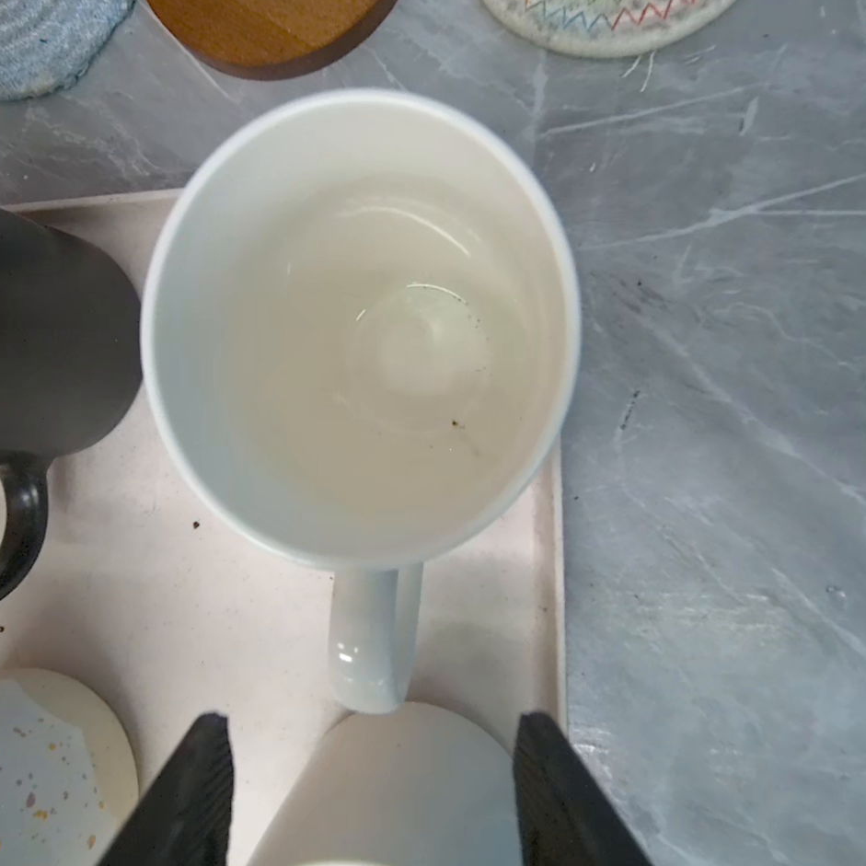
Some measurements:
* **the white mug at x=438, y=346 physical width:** 80 mm
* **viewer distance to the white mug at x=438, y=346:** 210 mm
